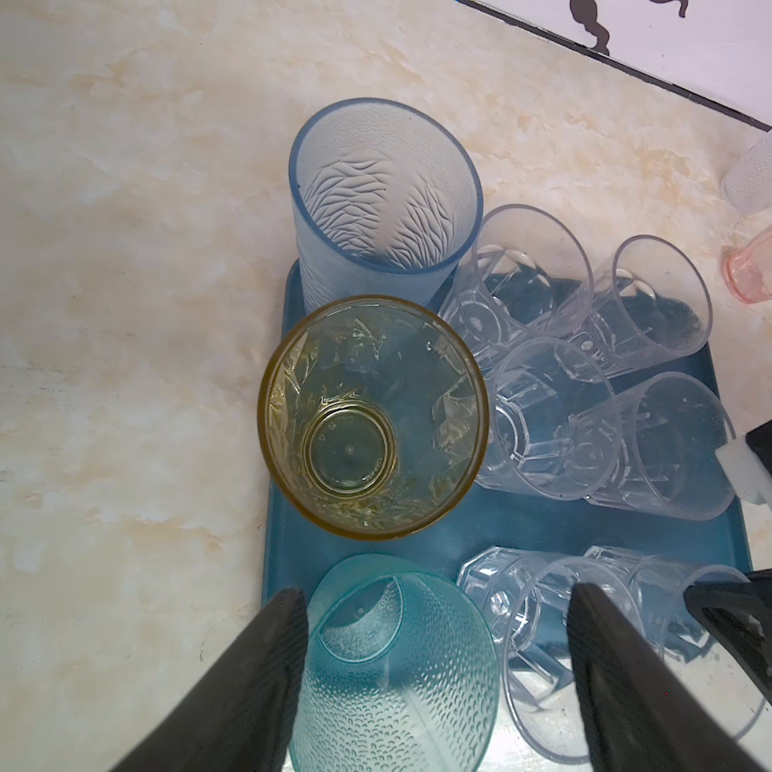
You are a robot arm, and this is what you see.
Q: Could you work out how far sideways the hand has to go to line up with the tray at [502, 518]?
A: Right 51 millimetres
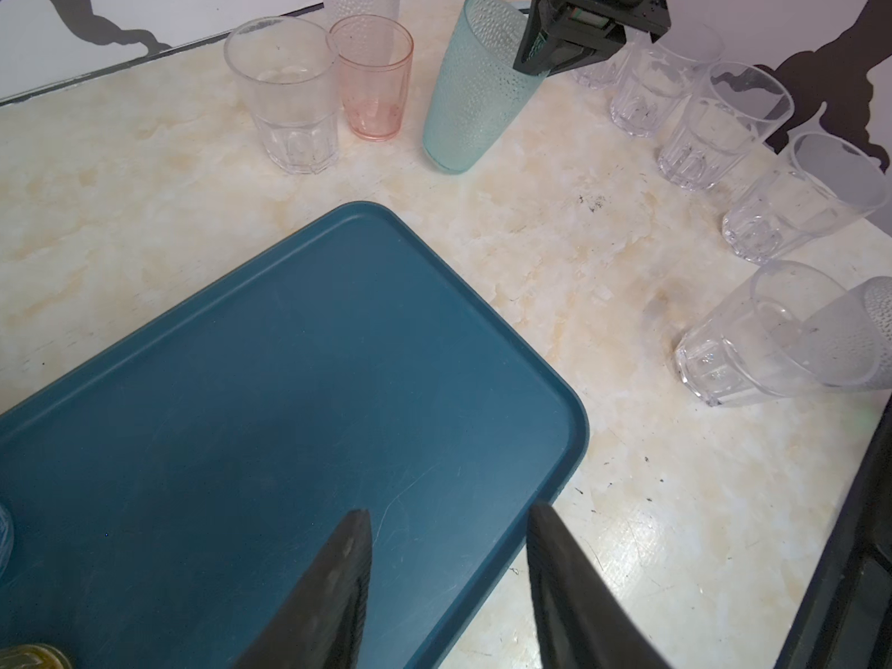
Q: Could you work out how far sideways the hand has to go to line up with the tray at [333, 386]?
A: Left 77 millimetres
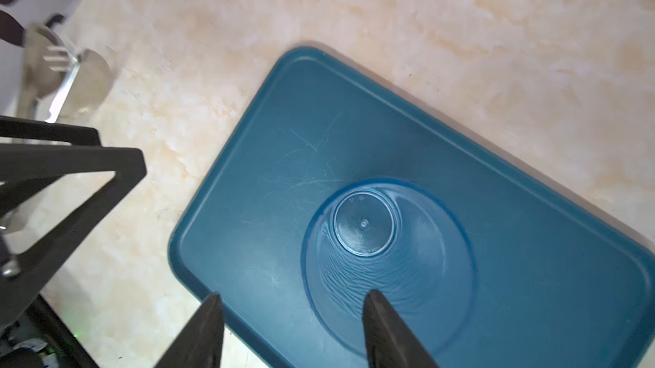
Q: Could you work out how far sideways the hand has to go to line up with the dark teal-blue plastic tray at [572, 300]?
A: Right 237 millimetres
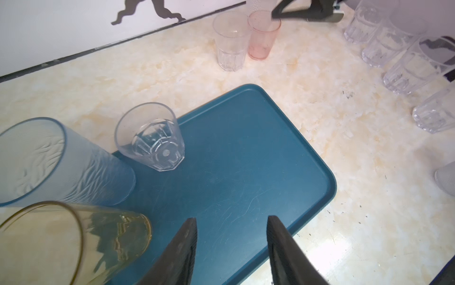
Q: Could you work out how far sideways the hand has to go to line up with the tray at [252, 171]?
A: Right 43 millimetres
